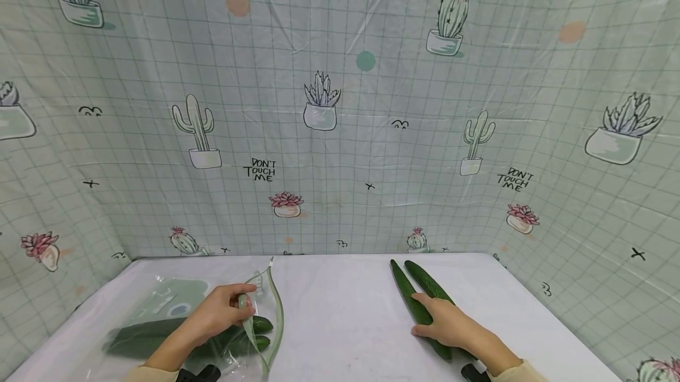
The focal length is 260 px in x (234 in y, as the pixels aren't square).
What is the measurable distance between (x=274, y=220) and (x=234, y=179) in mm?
150

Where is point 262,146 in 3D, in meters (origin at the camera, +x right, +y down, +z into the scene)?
(-0.158, -0.109, 0.552)

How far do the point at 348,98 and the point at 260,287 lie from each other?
481 millimetres

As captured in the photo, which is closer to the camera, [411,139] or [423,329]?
[423,329]

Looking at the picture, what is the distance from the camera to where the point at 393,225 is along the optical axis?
69.4 cm

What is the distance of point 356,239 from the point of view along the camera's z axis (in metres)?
0.717

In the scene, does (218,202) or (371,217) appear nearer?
(218,202)

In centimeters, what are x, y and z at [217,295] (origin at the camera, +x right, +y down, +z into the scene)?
(-19.3, 18.8, 42.1)

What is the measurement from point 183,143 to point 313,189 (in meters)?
0.292

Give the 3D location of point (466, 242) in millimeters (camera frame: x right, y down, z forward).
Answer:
(378, 163, 754)

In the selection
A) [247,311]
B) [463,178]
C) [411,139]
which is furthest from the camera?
[463,178]

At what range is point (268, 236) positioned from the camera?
26.93 inches

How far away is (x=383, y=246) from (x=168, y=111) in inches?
24.14

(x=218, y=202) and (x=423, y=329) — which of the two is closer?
(x=423, y=329)

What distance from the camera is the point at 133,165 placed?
53.5 cm

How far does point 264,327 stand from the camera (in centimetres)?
48.5

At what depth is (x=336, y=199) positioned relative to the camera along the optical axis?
0.647m

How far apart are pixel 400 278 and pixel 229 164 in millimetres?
502

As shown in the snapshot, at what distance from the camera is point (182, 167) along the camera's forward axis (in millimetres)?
551

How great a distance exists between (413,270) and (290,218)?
1.135 ft

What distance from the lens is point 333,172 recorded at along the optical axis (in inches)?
24.05

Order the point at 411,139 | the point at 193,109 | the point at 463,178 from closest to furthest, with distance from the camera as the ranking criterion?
the point at 193,109 → the point at 411,139 → the point at 463,178

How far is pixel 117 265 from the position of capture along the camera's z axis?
0.611 metres
